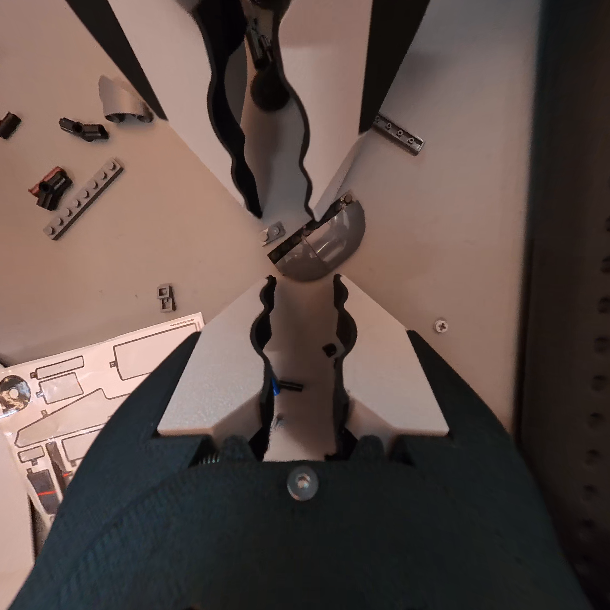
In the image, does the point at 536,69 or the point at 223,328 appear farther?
the point at 536,69

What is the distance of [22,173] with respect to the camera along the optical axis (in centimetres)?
16.1

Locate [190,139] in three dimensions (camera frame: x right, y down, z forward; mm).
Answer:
(-46, -67, 104)

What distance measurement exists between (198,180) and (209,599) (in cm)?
18.0

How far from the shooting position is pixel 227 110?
0.340 feet

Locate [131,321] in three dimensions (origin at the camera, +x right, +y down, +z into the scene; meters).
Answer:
(-0.114, 0.011, 0.168)

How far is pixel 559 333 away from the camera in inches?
5.76

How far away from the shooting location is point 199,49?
76 mm

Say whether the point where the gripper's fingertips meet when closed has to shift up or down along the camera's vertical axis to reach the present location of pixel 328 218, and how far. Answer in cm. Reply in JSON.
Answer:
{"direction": "up", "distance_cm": 3.8}

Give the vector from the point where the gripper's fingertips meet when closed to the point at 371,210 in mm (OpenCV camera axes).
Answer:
(42, -44, 9)

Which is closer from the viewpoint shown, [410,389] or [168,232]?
[410,389]

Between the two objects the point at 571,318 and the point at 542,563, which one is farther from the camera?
the point at 571,318

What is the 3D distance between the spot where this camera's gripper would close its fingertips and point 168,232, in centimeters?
9.3

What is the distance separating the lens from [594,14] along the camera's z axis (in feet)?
0.431

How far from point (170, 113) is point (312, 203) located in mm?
66

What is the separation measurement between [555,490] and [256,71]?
308 mm

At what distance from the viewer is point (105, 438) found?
0.198ft

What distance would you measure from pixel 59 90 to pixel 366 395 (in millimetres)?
244

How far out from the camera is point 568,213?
0.463ft

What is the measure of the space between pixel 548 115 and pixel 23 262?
33.0 centimetres

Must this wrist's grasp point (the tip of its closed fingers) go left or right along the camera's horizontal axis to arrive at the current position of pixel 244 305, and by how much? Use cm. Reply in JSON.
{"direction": "left", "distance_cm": 2.5}

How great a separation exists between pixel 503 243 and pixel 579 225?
33mm

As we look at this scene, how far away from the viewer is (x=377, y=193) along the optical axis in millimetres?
159

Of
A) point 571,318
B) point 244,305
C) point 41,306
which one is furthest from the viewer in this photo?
point 41,306

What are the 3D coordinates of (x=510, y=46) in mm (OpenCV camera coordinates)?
(121, -152, 151)

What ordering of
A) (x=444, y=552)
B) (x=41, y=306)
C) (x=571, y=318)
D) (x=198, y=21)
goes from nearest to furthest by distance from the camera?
(x=444, y=552) < (x=198, y=21) < (x=571, y=318) < (x=41, y=306)

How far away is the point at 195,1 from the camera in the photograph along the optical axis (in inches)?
2.72
